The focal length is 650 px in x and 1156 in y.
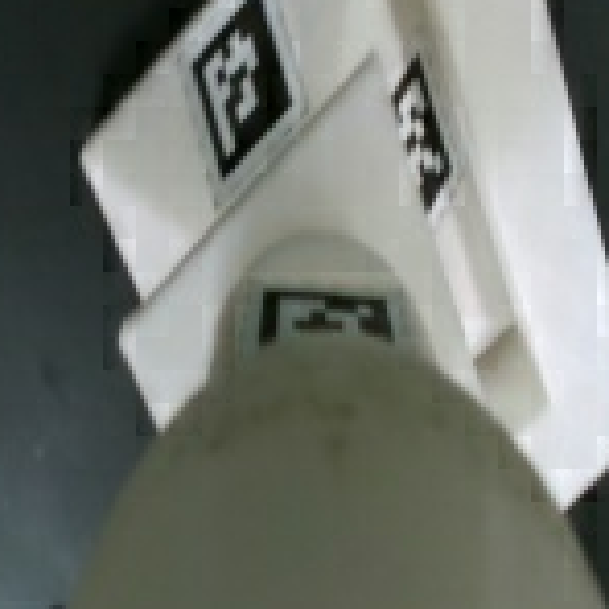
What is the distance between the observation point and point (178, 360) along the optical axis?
0.414 ft

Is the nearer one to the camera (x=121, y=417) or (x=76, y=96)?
(x=76, y=96)

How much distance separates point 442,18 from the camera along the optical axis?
14.6 cm

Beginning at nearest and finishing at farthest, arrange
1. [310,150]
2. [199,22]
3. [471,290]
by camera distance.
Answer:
[310,150] → [199,22] → [471,290]

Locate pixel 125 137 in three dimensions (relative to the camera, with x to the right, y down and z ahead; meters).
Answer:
(-0.044, -0.023, 0.160)

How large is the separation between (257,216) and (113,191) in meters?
0.057

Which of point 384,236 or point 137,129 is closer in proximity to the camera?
point 384,236

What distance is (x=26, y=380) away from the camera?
0.628ft

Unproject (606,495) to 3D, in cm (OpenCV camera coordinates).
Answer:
(9.8, 3.5, 21.6)

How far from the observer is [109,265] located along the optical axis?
18.5 cm

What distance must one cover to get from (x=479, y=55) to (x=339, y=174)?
4.5cm

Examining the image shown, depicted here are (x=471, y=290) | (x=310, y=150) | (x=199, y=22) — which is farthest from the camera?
(x=471, y=290)

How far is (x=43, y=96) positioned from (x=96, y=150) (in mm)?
24

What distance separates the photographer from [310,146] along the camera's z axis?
0.395 feet

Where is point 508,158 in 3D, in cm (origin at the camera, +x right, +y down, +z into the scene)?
(4.7, -1.9, 15.4)

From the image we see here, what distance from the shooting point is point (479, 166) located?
156 millimetres

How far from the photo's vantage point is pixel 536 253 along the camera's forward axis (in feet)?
0.527

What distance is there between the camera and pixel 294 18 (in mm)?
157

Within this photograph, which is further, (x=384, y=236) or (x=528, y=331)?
(x=528, y=331)

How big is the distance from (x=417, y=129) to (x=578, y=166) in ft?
0.125

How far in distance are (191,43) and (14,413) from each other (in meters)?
0.090

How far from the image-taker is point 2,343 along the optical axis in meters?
0.188

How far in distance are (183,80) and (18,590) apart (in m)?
0.117
